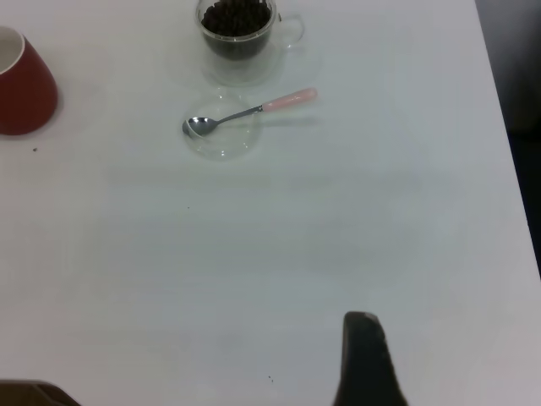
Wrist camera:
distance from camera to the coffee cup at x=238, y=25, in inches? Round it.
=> 22 inches
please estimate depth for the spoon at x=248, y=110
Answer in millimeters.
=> 568 millimeters
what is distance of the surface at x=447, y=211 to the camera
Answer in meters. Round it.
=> 0.51 meters
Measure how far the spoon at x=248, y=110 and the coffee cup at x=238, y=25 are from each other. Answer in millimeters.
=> 89 millimeters
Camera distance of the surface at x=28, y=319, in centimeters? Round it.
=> 47 centimeters
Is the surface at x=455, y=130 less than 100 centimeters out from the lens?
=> Yep
